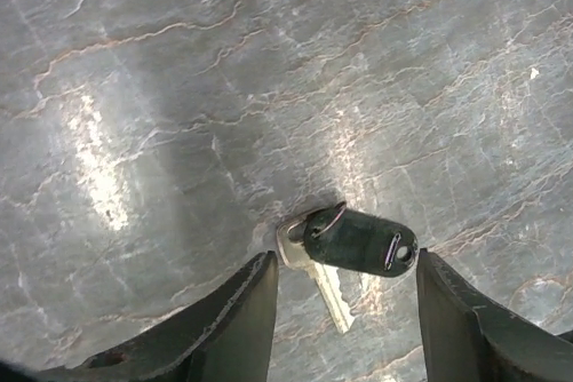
Is the keys at pixel [358, 243] within a radius of 2.1cm around the gripper fingertips? Write 1 for yes and 0 for no.
Answer:
0
